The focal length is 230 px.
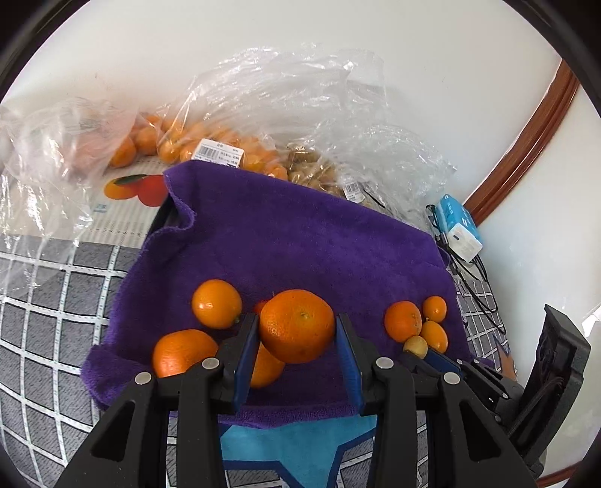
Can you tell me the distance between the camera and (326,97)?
0.829 feet

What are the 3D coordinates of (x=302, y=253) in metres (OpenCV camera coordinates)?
(0.005, -0.007, 0.224)

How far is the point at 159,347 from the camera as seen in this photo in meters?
0.102

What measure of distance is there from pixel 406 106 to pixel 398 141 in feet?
0.326

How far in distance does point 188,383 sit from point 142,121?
30.3 cm

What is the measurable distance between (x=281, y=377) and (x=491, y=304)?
483 millimetres

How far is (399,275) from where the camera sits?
0.266 meters

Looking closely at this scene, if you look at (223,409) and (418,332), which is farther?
(418,332)

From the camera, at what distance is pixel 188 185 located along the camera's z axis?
7.05 inches

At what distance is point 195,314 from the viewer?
5.41 inches

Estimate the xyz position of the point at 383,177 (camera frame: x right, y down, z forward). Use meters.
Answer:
(0.135, -0.130, 0.327)

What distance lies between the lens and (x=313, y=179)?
0.268 metres

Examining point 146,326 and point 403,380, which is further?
point 146,326

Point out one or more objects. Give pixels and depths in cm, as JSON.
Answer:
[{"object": "purple towel", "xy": [300, 233], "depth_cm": 23.9}]

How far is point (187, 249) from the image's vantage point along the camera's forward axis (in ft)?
0.576

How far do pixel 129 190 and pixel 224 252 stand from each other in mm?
134

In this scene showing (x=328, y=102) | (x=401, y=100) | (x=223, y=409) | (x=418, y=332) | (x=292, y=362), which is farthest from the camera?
(x=401, y=100)

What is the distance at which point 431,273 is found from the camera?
26.7cm
